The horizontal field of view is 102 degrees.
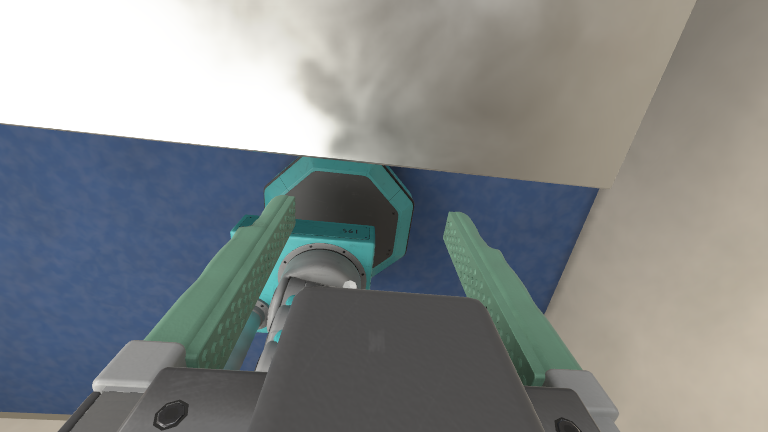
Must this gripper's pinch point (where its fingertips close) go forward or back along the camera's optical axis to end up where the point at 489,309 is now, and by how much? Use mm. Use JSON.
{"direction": "back", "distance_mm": 61}

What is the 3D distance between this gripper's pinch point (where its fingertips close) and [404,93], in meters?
0.089

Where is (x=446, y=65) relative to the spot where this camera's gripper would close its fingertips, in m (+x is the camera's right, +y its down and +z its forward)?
(0.046, -0.095, 0.026)

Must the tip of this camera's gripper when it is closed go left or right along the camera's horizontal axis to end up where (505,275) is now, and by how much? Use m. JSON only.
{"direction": "right", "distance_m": 0.052}

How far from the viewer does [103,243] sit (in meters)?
1.136

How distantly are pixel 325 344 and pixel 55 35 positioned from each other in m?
0.262

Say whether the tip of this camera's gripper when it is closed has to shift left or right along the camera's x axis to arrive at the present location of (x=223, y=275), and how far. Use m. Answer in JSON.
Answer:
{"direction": "left", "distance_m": 0.044}

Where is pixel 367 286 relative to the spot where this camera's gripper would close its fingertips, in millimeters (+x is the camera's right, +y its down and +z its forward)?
(-28, 148, 491)

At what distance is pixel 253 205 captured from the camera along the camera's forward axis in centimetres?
109.1

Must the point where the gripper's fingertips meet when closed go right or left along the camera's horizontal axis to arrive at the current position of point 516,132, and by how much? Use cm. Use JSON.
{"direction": "right", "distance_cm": 9.7}

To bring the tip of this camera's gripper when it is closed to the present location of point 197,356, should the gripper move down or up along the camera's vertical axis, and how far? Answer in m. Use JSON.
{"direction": "down", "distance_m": 0.031}

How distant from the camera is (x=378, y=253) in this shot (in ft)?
3.291

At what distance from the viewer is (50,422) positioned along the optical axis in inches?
60.60

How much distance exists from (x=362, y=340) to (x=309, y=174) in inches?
34.60

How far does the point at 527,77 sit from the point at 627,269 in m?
1.040

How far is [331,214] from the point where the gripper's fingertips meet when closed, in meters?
0.785

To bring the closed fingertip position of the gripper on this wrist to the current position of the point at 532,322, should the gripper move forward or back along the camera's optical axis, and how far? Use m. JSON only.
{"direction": "back", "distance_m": 0.074}

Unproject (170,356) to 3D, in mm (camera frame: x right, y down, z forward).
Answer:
(-46, 30, 68)

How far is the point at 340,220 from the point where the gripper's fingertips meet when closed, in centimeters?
79.0

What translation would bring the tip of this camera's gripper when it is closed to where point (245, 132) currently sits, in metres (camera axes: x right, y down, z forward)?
(-0.086, -0.057, 0.040)
